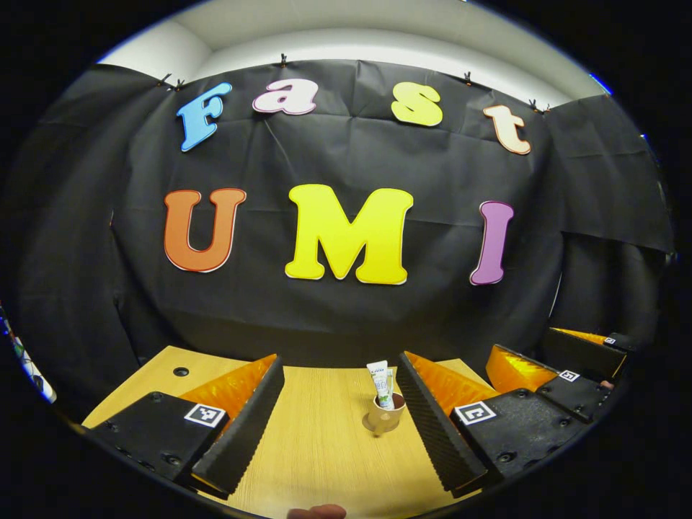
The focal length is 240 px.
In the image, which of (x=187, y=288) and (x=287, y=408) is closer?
(x=287, y=408)

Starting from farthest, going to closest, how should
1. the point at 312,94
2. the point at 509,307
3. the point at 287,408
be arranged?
the point at 509,307
the point at 312,94
the point at 287,408

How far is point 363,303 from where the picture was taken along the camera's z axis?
1.549 feet

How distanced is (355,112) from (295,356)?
26.45 inches

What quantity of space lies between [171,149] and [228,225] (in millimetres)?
305

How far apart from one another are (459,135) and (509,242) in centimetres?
32.8

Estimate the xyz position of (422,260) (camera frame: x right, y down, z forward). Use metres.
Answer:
(0.161, 0.002, 0.470)

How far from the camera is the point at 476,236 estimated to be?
0.466 meters

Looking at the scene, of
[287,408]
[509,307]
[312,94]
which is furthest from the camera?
[509,307]

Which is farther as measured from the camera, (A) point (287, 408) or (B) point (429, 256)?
(B) point (429, 256)

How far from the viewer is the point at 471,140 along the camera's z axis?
1.431 ft

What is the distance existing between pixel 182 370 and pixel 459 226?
0.730 meters

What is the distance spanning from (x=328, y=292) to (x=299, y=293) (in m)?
0.062

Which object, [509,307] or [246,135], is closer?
[246,135]

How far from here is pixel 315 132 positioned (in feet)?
1.422

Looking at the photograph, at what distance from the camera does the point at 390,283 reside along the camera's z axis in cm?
47.2

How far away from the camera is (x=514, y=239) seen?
47.0 centimetres

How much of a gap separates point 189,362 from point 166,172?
525 millimetres

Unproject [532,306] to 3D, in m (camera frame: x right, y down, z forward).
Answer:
(0.540, 0.150, 0.491)

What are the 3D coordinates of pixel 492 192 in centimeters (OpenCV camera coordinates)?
(34.8, -18.2, 44.6)

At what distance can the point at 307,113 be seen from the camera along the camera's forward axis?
429 mm

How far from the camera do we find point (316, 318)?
0.473 m

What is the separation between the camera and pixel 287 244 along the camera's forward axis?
45.9 centimetres
